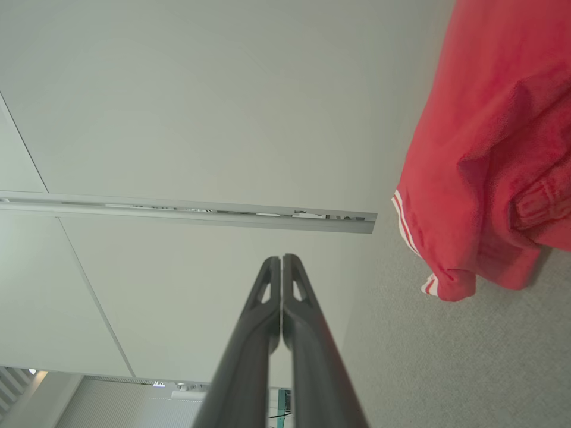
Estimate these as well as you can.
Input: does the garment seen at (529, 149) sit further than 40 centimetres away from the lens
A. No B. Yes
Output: A
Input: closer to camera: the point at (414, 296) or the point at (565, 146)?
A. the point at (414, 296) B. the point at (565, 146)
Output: B
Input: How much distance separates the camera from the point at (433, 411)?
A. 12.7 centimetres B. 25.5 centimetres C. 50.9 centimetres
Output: B
